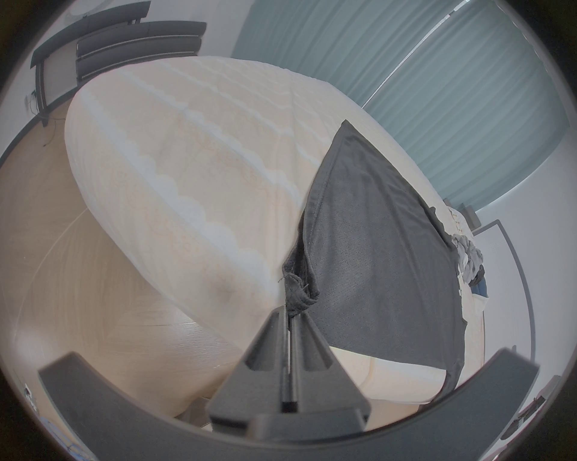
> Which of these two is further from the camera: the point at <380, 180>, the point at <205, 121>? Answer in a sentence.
Between the point at <380, 180> and the point at <205, 121>, the more distant from the lens is the point at <380, 180>.
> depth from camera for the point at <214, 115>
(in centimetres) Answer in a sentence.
The depth of the point at <214, 115> is 14.0 cm.
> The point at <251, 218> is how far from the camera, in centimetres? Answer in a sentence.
From the viewpoint of this photo, the point at <251, 218> is 11.2 cm away.
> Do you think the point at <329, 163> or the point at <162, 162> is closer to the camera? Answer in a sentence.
For the point at <329, 163> versus the point at <162, 162>, closer to the camera is the point at <162, 162>.
